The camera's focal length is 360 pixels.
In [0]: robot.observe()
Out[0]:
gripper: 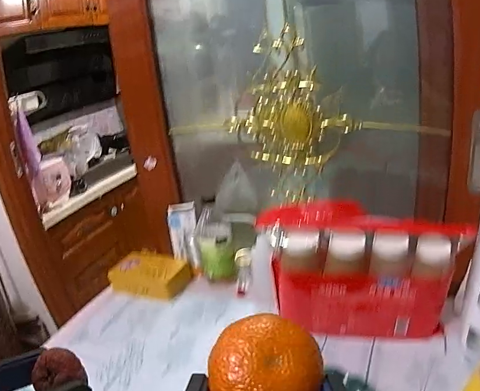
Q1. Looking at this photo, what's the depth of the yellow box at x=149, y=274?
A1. 761 millimetres

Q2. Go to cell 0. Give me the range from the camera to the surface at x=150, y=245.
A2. 2005 millimetres

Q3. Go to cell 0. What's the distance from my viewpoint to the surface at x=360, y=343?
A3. 538 millimetres

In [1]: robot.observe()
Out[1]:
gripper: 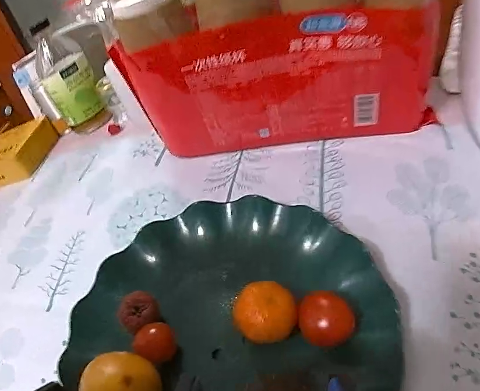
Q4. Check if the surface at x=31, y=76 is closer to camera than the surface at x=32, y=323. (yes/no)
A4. No

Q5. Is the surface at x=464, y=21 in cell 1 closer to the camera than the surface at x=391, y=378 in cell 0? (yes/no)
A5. Yes

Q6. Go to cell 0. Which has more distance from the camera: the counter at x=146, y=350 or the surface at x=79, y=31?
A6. The surface at x=79, y=31

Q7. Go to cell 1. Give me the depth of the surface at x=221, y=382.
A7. 205 millimetres

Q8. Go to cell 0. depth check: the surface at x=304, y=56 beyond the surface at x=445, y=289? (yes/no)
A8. Yes

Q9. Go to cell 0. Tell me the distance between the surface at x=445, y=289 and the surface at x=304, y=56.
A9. 484 millimetres

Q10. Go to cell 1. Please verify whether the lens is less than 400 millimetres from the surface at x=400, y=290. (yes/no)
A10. Yes

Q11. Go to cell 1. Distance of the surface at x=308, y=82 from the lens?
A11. 300 millimetres

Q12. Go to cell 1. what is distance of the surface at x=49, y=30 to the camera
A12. 416 millimetres

